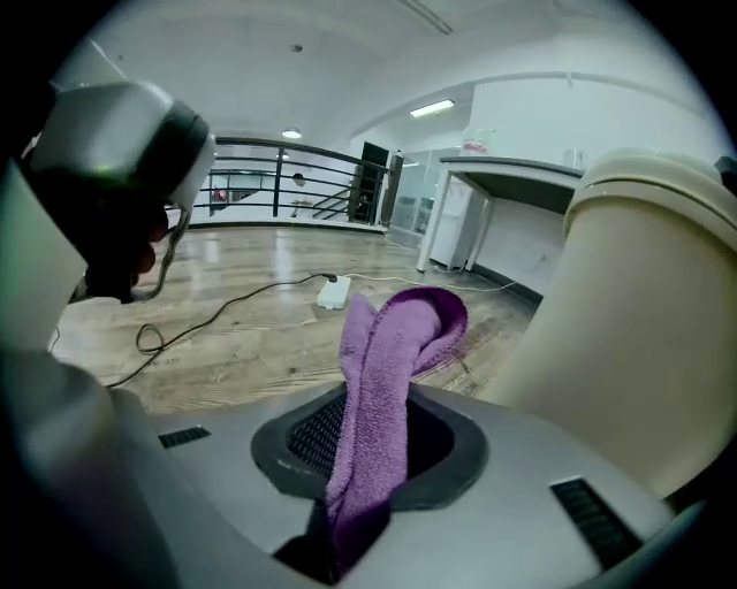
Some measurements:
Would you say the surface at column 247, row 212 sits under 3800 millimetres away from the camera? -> yes
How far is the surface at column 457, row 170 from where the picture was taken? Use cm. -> 81.4 centimetres
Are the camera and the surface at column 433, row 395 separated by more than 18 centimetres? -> no
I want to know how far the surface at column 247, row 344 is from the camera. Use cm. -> 35.7 centimetres
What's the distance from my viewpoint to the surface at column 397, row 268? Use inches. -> 43.9 inches
